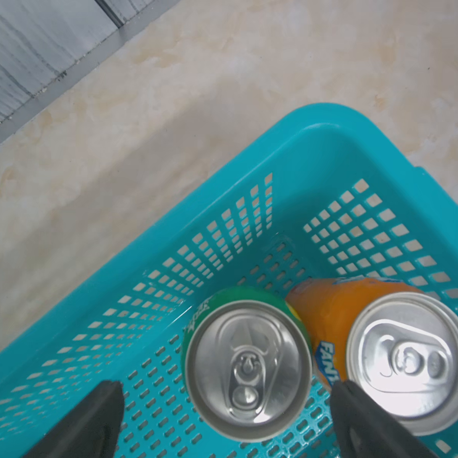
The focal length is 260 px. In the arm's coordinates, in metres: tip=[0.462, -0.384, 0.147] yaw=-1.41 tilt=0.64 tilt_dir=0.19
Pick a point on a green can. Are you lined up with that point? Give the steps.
Green can: pixel (249, 369)
Spot straight below the gripper: (219, 377)
Gap right in the image ≈ 0.012 m
Gap up in the image ≈ 0.002 m
Image right, in the arm's axes = (cos(yaw), sin(yaw)) = (cos(-1.41), sin(-1.41)) = (0.160, -0.987)
Image up, in the arm's axes = (-sin(yaw), cos(yaw)) = (0.987, 0.160)
Move = gap right × image right + gap up × image up = 0.012 × (0.160, -0.987) + 0.002 × (0.987, 0.160) = (0.004, -0.012) m
Goal = tip + move = (0.462, -0.384) + (0.004, -0.012) = (0.466, -0.396) m
Length of the move = √(0.004² + (-0.012)²) = 0.013 m
Lined up (within 0.02 m)? 0.013 < 0.02, so yes
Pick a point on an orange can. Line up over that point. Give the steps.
Orange can: pixel (411, 361)
Spot straight below the gripper: (219, 377)
Gap right in the image ≈ 0.078 m
Gap up in the image ≈ 0.006 m
Image right, in the arm's axes = (cos(yaw), sin(yaw)) = (cos(-1.41), sin(-1.41)) = (0.160, -0.987)
Image up, in the arm's axes = (-sin(yaw), cos(yaw)) = (0.987, 0.160)
Move = gap right × image right + gap up × image up = 0.078 × (0.160, -0.987) + 0.006 × (0.987, 0.160) = (0.018, -0.076) m
Goal = tip + move = (0.462, -0.384) + (0.018, -0.076) = (0.480, -0.460) m
Length of the move = √(0.018² + (-0.076)²) = 0.078 m
Lined up already (within 0.02 m)? 0.078 ≥ 0.02, so no
